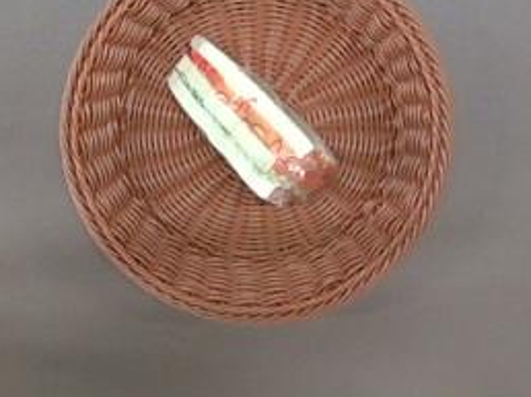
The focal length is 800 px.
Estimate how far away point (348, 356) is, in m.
0.652
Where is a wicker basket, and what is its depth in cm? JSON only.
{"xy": [291, 7], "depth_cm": 59.5}
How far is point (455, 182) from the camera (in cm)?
63.4
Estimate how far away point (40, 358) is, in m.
0.649
